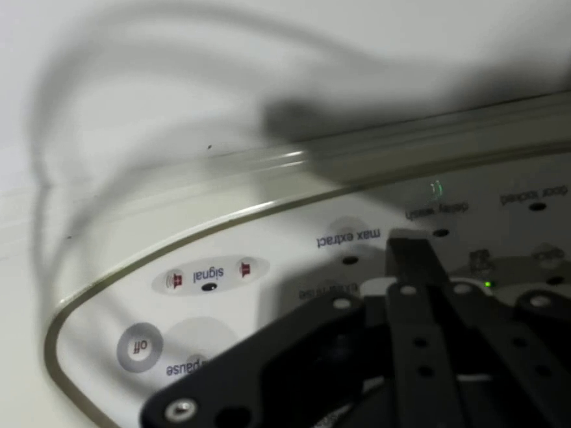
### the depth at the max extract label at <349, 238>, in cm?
18.6 centimeters

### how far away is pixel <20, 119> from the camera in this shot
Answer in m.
0.206 meters

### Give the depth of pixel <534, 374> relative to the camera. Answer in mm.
85 millimeters

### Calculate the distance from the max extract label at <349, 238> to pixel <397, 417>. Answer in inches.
4.5 inches

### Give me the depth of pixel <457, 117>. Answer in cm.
19.6 centimeters

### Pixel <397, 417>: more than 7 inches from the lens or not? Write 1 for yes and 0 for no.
0

